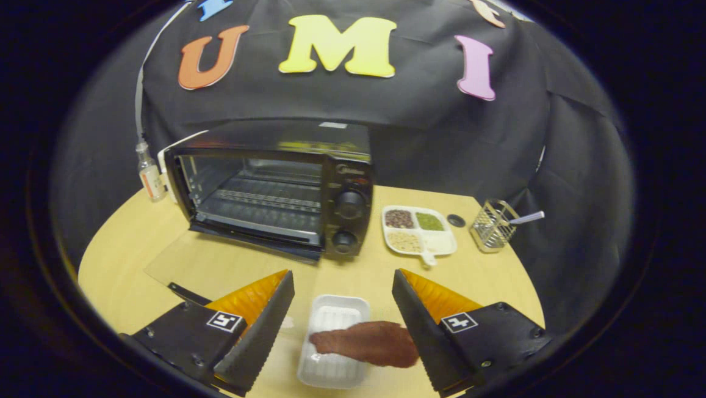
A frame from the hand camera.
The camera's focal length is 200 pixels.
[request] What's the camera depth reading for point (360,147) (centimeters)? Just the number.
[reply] 25.7
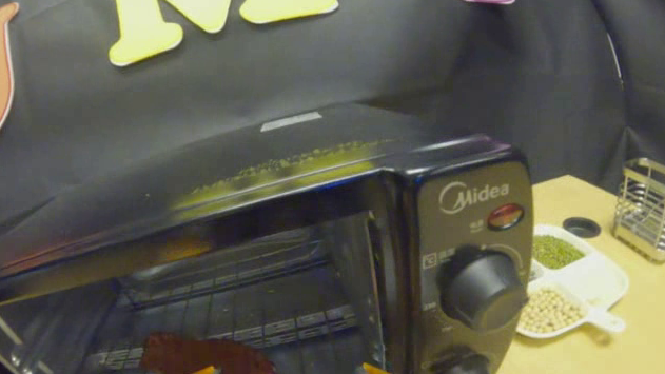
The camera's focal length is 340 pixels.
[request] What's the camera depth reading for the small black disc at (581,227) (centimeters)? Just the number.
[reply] 35.9
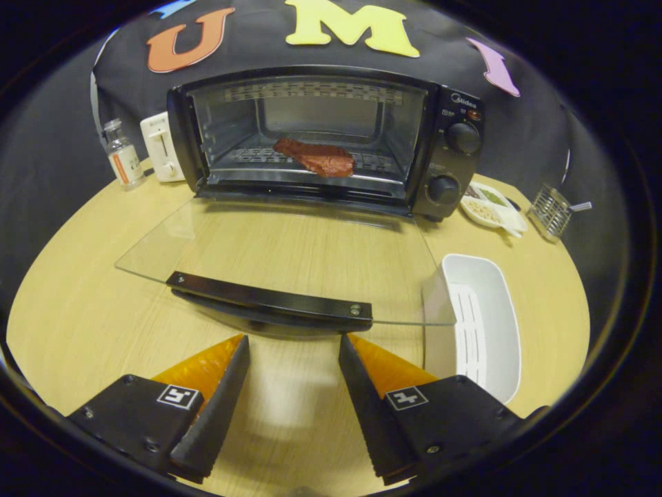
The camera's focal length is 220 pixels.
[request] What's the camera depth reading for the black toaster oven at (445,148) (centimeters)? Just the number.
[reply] 19.0
